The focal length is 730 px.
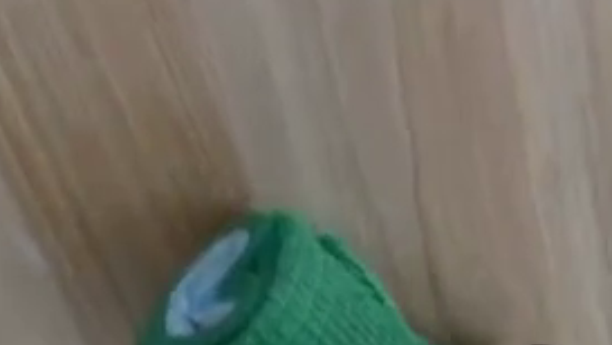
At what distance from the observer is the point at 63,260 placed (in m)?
0.106

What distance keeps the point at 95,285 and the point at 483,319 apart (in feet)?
0.195

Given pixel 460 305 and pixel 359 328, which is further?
pixel 460 305

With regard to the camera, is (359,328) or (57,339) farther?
(57,339)

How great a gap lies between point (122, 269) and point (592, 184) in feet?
0.226

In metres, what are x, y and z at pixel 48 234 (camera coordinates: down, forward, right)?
(0.009, 0.105, -0.037)

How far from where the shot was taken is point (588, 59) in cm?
9.7

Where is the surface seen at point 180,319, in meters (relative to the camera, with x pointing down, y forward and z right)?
(0.018, 0.087, -0.015)

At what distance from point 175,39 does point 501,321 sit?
0.209 feet

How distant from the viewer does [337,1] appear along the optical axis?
0.307ft

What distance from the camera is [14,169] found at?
0.101 meters

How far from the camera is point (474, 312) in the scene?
11.1 centimetres

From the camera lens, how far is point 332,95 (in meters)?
0.098

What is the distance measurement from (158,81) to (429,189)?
40 mm

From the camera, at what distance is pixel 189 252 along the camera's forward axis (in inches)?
4.18

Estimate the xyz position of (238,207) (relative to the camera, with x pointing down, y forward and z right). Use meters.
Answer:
(0.005, 0.104, -0.009)

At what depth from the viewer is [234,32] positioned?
0.312 feet

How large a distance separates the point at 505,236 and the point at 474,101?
21 millimetres

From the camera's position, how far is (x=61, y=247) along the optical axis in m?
0.106

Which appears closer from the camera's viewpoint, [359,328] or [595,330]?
[359,328]

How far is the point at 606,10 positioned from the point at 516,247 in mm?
34
